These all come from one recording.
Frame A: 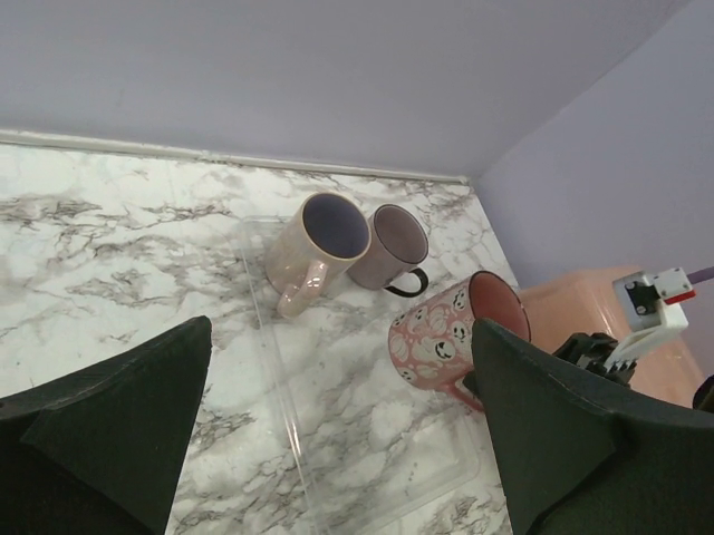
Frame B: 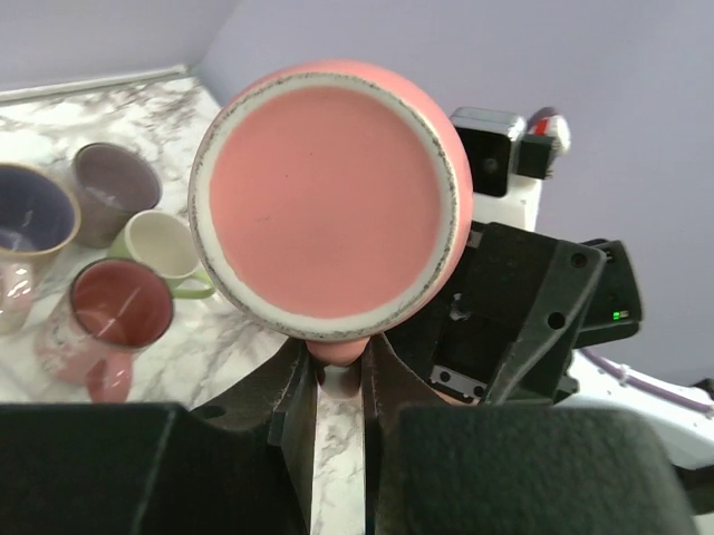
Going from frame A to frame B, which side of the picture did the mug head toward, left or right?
left
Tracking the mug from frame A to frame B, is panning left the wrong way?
no
